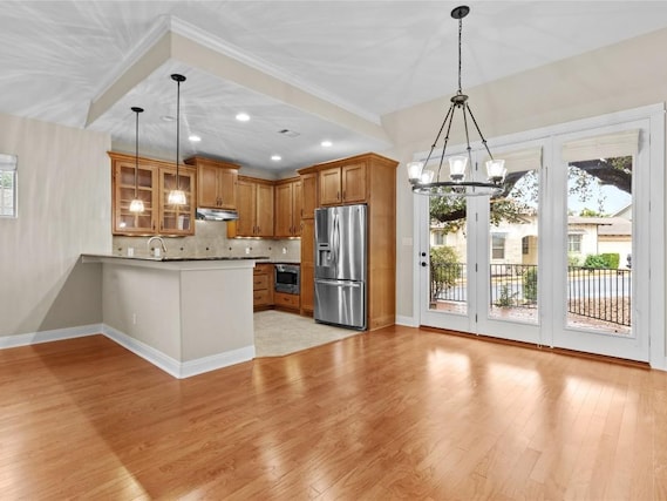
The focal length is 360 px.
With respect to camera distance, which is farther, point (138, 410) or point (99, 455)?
point (138, 410)

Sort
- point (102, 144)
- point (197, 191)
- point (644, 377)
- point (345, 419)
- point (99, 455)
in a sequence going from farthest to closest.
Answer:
point (197, 191), point (102, 144), point (644, 377), point (345, 419), point (99, 455)

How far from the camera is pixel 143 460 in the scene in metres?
1.96

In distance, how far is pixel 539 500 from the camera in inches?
67.8

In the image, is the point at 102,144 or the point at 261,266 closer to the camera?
the point at 102,144

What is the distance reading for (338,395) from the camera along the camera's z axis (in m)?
2.88

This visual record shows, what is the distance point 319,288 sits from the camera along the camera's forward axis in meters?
5.57

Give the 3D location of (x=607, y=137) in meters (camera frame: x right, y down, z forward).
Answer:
(2.81, -1.16, 3.81)

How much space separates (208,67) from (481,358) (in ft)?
12.8

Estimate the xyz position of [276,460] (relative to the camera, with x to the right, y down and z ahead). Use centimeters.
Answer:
(-32, 117, 199)

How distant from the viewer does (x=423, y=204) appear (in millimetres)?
5238

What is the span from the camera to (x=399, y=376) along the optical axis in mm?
3338

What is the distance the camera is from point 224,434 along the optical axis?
7.40 ft

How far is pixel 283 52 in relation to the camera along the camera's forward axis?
3.44 m

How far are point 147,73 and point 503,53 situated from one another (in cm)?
346

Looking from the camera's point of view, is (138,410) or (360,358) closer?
(138,410)

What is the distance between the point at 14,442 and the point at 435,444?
2.57 meters

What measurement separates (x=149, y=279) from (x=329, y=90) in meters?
2.99

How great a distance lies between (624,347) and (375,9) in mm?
4032

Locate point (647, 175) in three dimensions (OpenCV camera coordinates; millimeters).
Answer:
(3057, -731, 3635)

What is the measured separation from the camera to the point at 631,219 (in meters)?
3.77

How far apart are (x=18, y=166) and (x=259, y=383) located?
402cm

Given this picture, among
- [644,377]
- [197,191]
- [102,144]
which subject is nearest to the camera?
[644,377]
